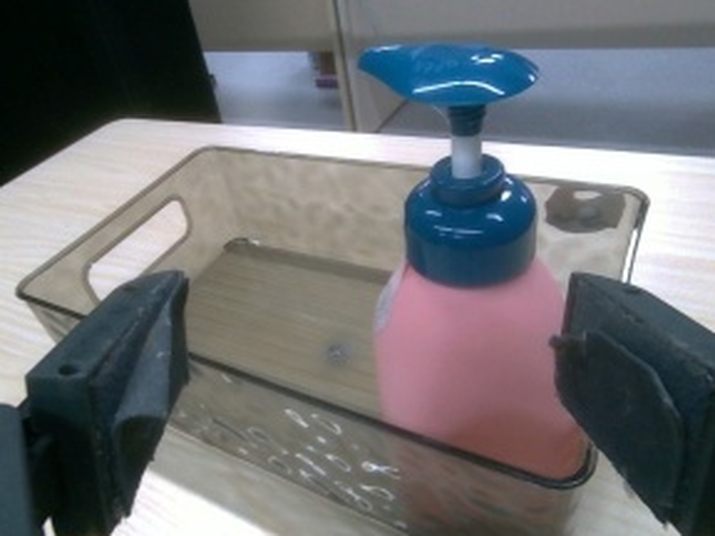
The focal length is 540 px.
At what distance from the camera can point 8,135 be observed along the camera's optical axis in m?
1.12

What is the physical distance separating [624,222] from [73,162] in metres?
0.53

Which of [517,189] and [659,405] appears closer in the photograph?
[659,405]

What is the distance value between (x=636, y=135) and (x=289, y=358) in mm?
1629

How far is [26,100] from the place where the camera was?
1.14 m

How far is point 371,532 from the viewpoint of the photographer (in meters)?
0.22

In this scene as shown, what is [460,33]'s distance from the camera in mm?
1496

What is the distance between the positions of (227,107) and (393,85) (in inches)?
88.17

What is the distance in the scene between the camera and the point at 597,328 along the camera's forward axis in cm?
9.1

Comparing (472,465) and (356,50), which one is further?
(356,50)

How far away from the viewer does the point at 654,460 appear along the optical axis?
0.08 meters

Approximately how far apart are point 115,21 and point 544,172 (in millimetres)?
1275

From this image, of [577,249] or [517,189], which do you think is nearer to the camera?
[517,189]

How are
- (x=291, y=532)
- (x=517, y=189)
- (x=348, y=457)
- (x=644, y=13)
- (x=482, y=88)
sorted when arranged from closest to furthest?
(x=482, y=88) < (x=517, y=189) < (x=348, y=457) < (x=291, y=532) < (x=644, y=13)

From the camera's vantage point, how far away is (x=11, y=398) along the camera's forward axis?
0.30 meters

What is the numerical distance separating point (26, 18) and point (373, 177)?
1.19 metres

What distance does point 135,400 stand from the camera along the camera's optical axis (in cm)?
7.5

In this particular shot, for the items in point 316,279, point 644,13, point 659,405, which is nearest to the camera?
point 659,405

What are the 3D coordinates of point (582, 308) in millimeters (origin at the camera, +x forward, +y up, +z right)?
(95, -7, 38)

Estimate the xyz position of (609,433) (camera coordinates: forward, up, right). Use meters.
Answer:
(0.087, -0.026, 0.039)

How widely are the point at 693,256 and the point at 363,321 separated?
191 mm

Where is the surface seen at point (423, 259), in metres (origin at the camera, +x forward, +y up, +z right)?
(0.154, 0.003, 0.018)

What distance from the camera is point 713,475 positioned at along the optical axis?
0.07m
